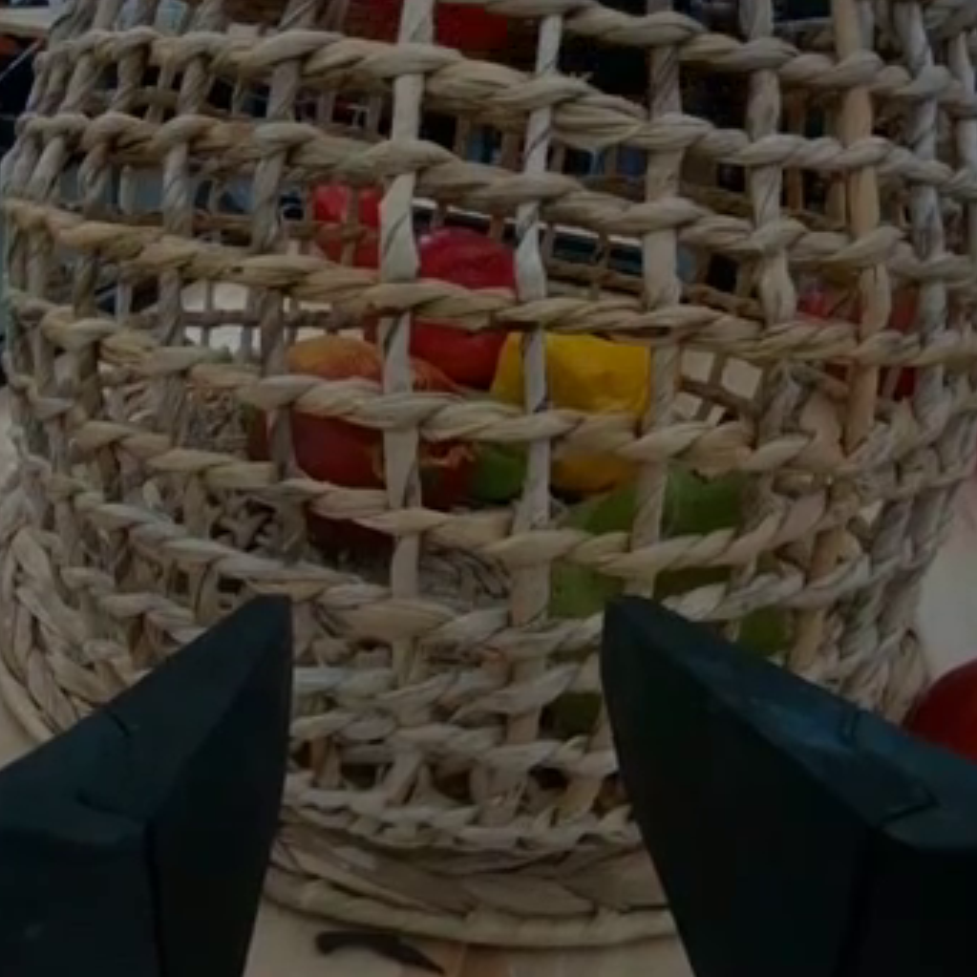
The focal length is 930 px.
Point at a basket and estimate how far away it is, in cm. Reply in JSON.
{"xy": [723, 176], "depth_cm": 20.5}
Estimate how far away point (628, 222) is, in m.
0.188
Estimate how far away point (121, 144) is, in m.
0.217
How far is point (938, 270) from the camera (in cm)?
21.0
